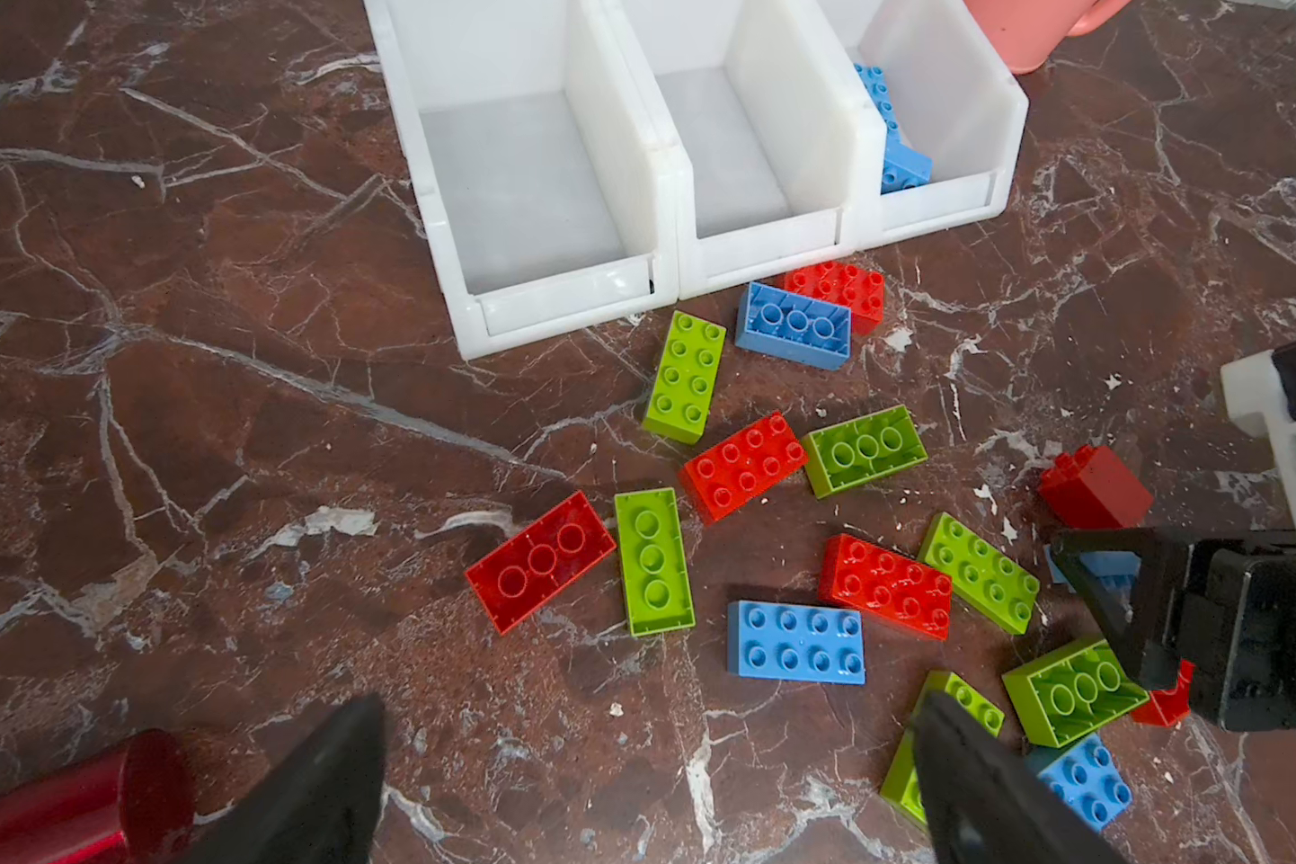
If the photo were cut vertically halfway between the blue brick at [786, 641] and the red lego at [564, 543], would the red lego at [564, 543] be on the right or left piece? Left
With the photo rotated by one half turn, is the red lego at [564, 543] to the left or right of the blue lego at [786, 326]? Right
